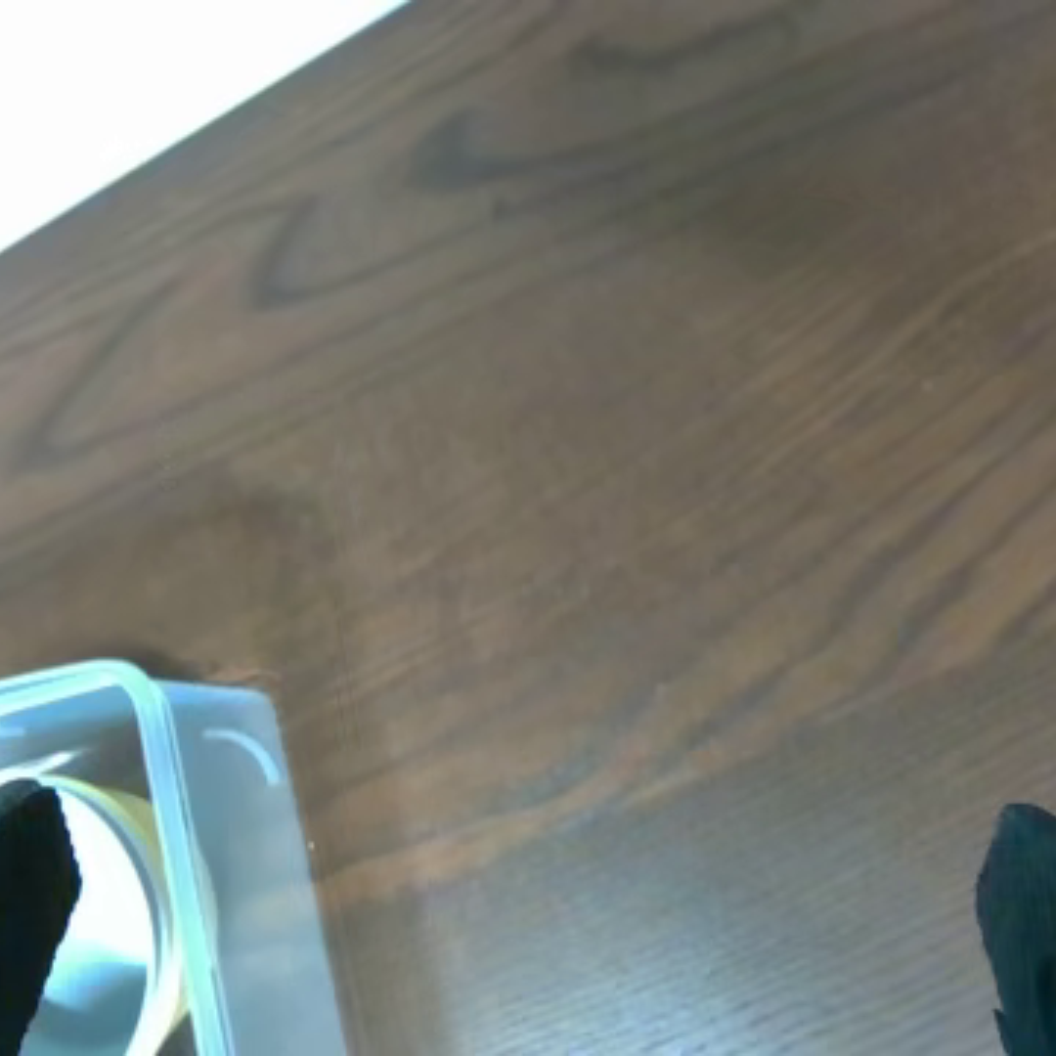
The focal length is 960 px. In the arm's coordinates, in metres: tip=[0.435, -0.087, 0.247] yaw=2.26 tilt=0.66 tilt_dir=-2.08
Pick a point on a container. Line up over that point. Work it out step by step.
Container: at (159, 761)
Spot straight below the gripper: (713, 751)
Error right in the image ≈ -0.156 m
Error up in the image ≈ -0.002 m
Image right, in the arm's axes = (cos(yaw), sin(yaw)) = (cos(2.26), sin(2.26)) = (-0.636, 0.772)
Image up, in the arm's axes = (-sin(yaw), cos(yaw)) = (-0.772, -0.636)
Move = error right * image right + error up * image up = -0.156 * (-0.636, 0.772) + (-0.002) * (-0.772, -0.636) = (0.101, -0.119) m
Goal = tip + move = (0.435, -0.087) + (0.101, -0.119) = (0.536, -0.206) m
Distance to move = sqrt(0.101^2 + (-0.119)^2) = 0.156 m
Lined up already (within 0.02 m)? 0.156 >= 0.02, so no
